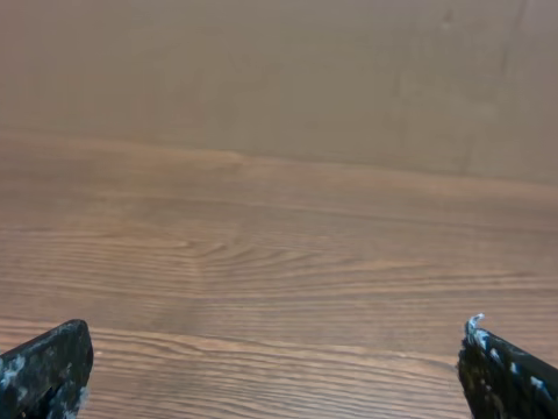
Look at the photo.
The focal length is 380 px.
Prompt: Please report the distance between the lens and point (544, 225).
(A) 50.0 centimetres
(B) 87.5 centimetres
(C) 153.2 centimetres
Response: A

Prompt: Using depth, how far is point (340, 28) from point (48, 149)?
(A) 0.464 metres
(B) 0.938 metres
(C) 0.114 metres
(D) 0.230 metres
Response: A

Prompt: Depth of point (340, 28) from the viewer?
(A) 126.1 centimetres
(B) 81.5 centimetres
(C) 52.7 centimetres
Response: C

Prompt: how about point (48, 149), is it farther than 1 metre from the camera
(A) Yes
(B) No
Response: B

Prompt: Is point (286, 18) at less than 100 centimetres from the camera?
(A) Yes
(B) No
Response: A

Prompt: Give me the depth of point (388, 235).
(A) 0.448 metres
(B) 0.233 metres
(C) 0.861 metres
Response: A

